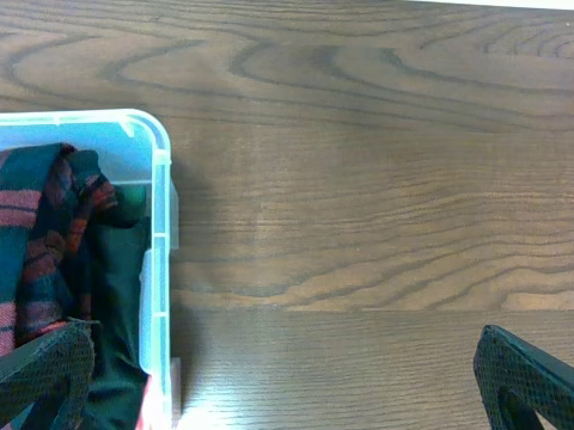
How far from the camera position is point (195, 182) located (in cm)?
39.3

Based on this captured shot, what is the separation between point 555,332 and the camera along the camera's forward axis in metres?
0.40

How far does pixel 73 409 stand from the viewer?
0.286 ft

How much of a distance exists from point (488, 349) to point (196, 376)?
32.6cm

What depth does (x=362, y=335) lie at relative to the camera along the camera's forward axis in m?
0.38

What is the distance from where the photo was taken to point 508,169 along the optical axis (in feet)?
1.39

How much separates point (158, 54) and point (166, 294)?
28.1cm

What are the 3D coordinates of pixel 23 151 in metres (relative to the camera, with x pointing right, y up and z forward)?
(-0.180, 0.044, 0.260)

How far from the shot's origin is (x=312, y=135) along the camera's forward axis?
411 millimetres

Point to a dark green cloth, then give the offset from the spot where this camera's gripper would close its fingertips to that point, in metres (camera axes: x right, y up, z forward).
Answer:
(122, 313), offset (-0.112, -0.034, 0.171)

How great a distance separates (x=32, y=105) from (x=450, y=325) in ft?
1.58

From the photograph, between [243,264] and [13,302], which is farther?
[243,264]

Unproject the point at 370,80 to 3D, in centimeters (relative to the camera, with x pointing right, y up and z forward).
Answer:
(9.1, 14.8, 42.6)

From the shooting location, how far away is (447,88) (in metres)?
0.43

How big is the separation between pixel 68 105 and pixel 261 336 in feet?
1.01

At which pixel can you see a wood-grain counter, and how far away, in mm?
(407, 179), 413 mm

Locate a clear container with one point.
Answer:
(158, 227)

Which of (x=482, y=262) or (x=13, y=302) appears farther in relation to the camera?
(x=482, y=262)

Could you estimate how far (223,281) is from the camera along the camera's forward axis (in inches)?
14.97
